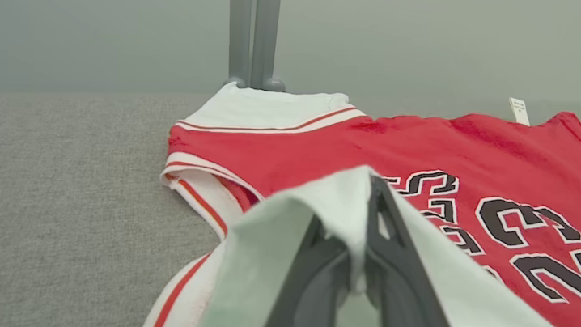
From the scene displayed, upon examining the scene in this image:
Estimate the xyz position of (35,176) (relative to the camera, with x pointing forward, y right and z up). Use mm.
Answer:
(260, -155, -8)

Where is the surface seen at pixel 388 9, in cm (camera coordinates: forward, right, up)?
(68.5, 17.4, 27.5)

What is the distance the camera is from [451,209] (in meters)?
0.267

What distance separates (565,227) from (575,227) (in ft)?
0.044

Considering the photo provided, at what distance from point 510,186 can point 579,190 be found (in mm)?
70

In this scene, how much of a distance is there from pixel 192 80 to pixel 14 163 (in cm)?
44.3

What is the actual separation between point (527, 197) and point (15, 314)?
32.8cm

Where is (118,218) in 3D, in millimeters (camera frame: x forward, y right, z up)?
(237, -97, -31)

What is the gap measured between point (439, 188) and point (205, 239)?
169 millimetres

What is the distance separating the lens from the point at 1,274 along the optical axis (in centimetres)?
20.2

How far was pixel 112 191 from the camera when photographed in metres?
0.254

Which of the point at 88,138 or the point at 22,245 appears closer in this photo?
the point at 22,245

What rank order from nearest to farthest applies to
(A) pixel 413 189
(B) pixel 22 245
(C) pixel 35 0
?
(B) pixel 22 245 → (A) pixel 413 189 → (C) pixel 35 0

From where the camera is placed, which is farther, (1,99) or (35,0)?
(35,0)

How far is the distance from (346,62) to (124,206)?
1.869ft

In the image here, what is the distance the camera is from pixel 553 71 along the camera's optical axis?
86.3 cm

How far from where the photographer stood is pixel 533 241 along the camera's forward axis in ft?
0.805

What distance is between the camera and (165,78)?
674 mm

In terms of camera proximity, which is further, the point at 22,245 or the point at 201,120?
the point at 201,120

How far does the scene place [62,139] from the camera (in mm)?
295

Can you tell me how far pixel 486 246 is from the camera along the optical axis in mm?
240

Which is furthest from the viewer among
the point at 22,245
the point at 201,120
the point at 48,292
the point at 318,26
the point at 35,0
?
the point at 318,26

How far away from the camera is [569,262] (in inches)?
9.23
